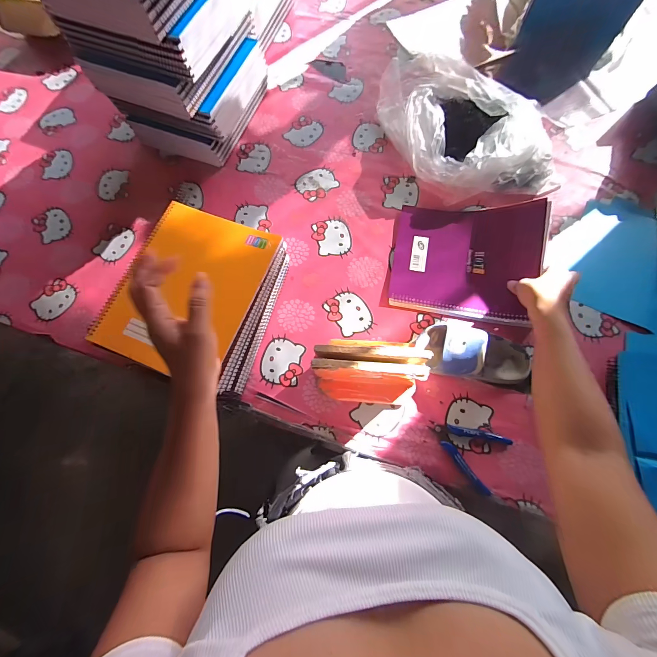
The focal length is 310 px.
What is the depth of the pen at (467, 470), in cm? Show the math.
Edges: (443, 440), (486, 495)
Real size across the view: about 10.5 cm
Apparent size = sqrt((486 - 443)^2 + (495 - 440)^2) = 70 px
Distance from the camera = focal length * real size / apparent size = 310 * 10.5 / 70 = 46.5 cm
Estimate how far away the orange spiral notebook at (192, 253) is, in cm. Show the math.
Edges: (220, 217), (146, 366)
Real size across the view: about 24.7 cm
Apparent size = sqrt((220 - 146)^2 + (366 - 217)^2) = 166 px
Distance from the camera = focal length * real size / apparent size = 310 * 24.7 / 166 = 46.1 cm
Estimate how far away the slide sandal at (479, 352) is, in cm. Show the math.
Edges: (414, 341), (531, 363)
Real size across the view: about 18.8 cm
Apparent size = sqrt((531 - 414)^2 + (363 - 341)^2) = 119 px
Distance from the camera = focal length * real size / apparent size = 310 * 18.8 / 119 = 49.0 cm
